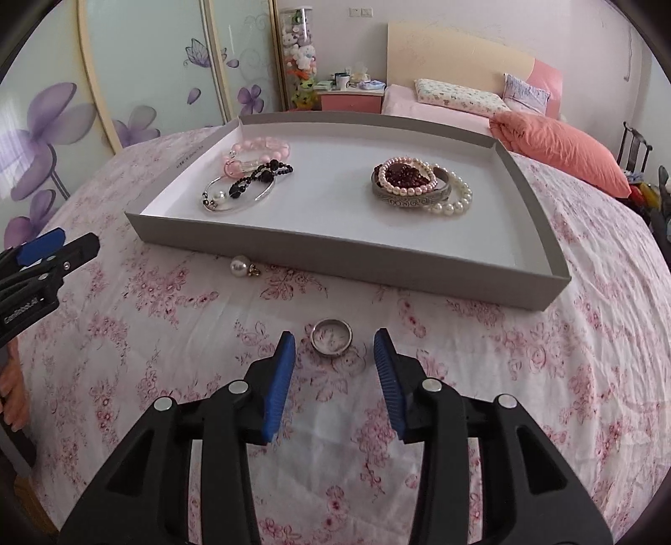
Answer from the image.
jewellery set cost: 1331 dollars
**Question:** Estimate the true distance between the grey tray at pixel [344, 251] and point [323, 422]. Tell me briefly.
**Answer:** A string stretched from the grey tray at pixel [344, 251] to point [323, 422] would measure 83 millimetres.

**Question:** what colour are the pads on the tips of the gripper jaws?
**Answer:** blue

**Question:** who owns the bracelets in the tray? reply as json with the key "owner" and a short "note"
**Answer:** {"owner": null, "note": "can't tell who owns them from the photo"}

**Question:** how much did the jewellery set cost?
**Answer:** 1331 dollars

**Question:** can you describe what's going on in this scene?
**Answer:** a gripper with two black jaws is reaching over a table covered in a floral cloth, with a small ring between the jaws. behind it is a shallow tray holding bracelets and other jewellery, and another gripper shows at the left edge. in the background there's a bed with pillows and some sliding doors with flowers on them.

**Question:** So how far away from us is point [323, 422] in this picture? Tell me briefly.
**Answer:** In this image, the depth of point [323, 422] is roughly 103 millimetres.

